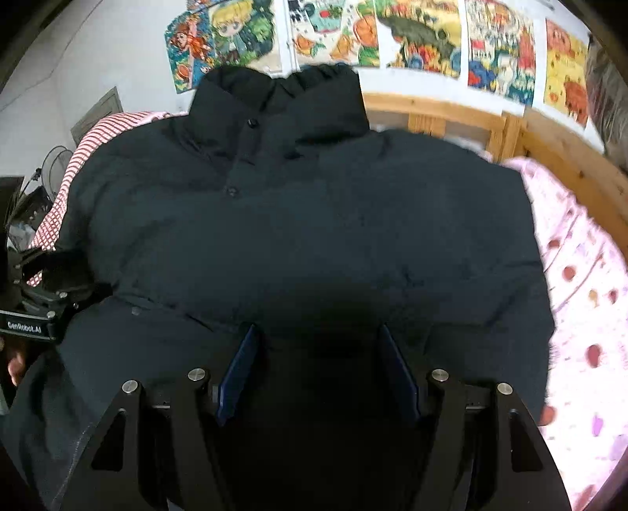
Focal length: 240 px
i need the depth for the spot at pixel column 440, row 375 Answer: 7.0 centimeters
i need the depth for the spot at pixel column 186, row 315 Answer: 12.7 centimeters
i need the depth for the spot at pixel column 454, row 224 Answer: 14.7 centimeters
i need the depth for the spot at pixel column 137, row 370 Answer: 9.7 centimeters
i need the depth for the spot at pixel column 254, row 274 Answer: 13.5 centimeters
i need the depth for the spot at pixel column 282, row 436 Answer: 8.3 centimeters
